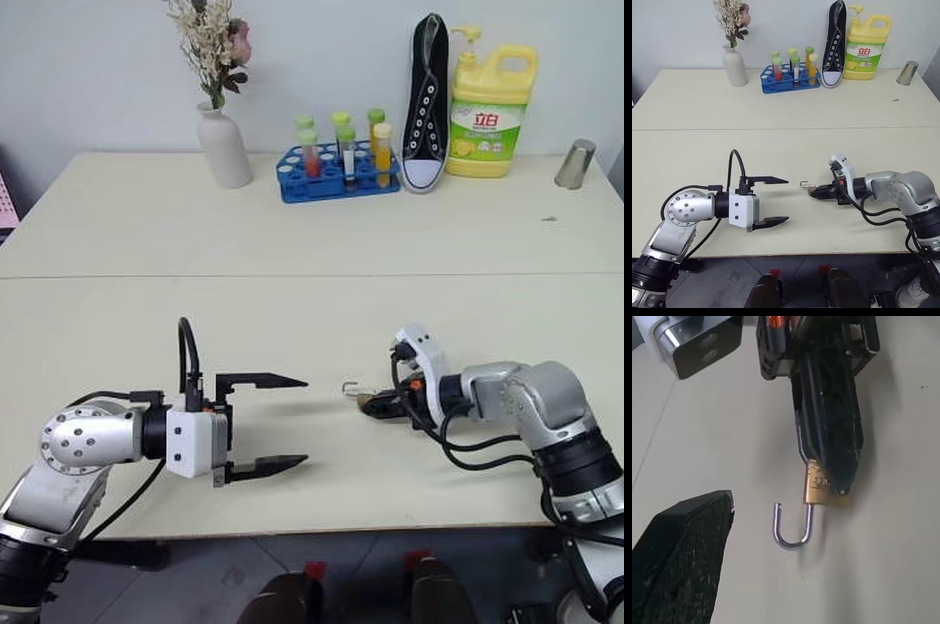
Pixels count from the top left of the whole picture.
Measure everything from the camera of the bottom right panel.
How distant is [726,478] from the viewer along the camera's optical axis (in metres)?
0.276

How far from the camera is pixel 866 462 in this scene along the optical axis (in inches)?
7.82

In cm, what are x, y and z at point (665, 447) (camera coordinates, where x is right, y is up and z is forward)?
(-11.5, 2.2, 38.0)

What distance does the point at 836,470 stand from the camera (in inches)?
6.86

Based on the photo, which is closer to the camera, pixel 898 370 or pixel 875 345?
pixel 875 345

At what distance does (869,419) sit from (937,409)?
0.136ft

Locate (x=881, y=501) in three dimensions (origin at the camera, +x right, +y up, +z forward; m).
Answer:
(0.046, -0.015, 0.179)

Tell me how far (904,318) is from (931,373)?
6.6cm

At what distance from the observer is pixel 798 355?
18.3 cm

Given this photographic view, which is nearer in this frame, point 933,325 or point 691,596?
point 691,596

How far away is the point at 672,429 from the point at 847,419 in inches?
10.30

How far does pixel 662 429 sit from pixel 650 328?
24.8 centimetres

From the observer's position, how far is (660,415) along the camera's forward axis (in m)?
0.438

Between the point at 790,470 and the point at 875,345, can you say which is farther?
the point at 790,470

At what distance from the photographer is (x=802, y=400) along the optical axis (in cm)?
18.6

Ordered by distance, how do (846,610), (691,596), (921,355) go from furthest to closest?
(921,355) → (846,610) → (691,596)

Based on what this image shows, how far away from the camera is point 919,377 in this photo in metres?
0.207

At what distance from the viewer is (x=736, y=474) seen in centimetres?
27.1

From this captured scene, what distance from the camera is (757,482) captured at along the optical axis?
25.0 centimetres

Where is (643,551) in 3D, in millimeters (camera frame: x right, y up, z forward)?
(-25, -14, 70)

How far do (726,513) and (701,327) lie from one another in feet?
0.339

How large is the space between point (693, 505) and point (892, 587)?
0.100 meters

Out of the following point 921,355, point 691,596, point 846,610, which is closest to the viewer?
point 691,596
